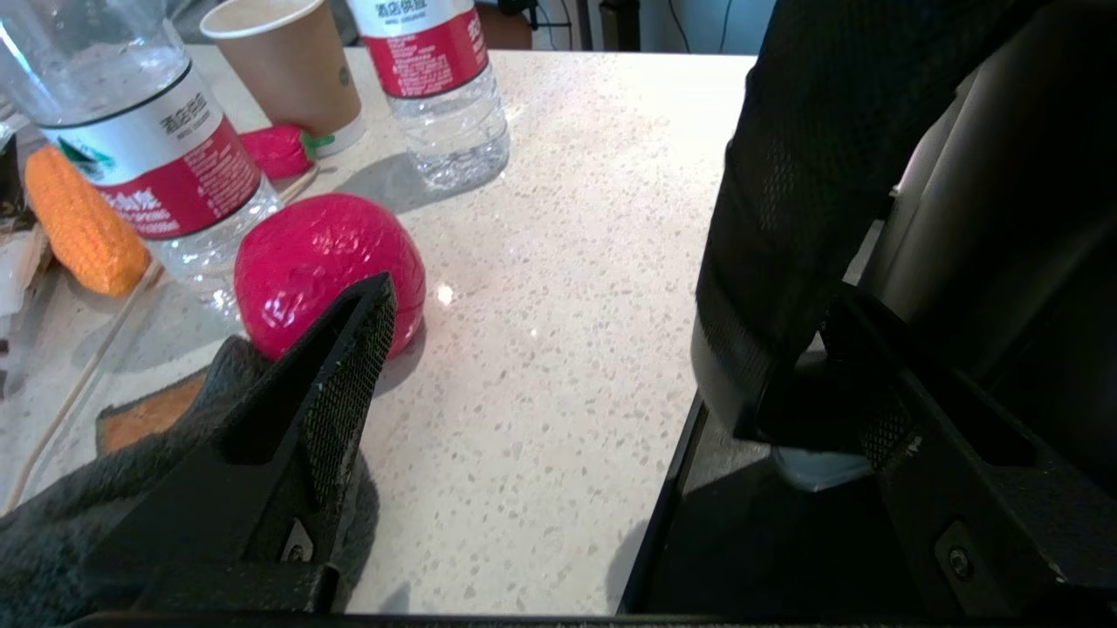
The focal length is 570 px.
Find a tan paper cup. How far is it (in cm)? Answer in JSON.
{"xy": [277, 37], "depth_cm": 33.8}
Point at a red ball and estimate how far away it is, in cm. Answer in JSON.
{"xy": [335, 238], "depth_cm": 22.3}
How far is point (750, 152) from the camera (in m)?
0.103
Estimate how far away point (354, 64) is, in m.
0.494
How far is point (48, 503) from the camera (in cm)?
18.5
